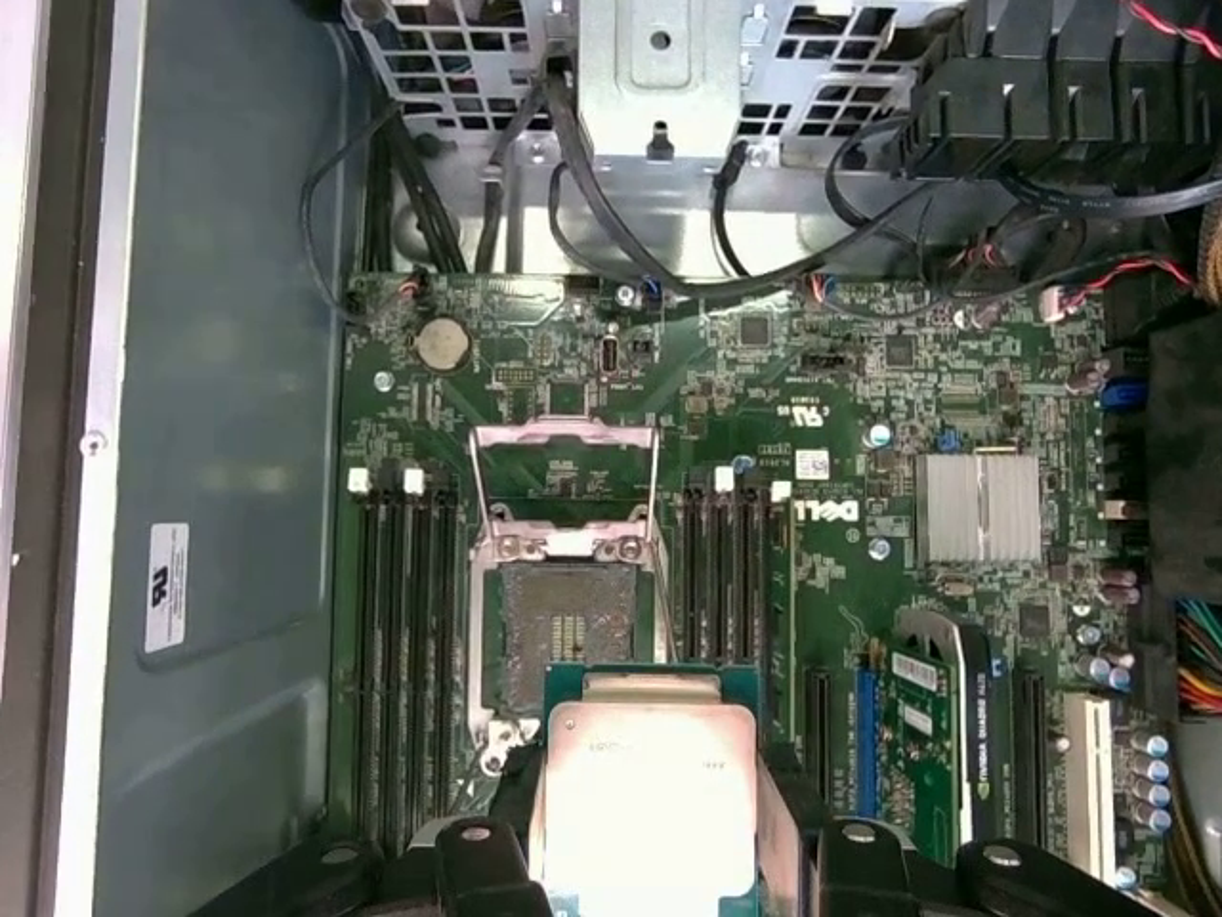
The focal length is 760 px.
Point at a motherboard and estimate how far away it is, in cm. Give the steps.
Location: (596, 472)
Endpoints: (336, 551), (1129, 589)
Size in the image = sqrt((1129 - 336)^2 + (589 - 551)^2) = 794 px
Physical size: about 30.4 cm
Distance from the camera = focal length * physical size / size in the image = 760 * 30.4 / 794 = 29.1 cm
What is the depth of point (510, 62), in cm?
26.5
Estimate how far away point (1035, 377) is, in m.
0.301
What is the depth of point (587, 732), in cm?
15.0
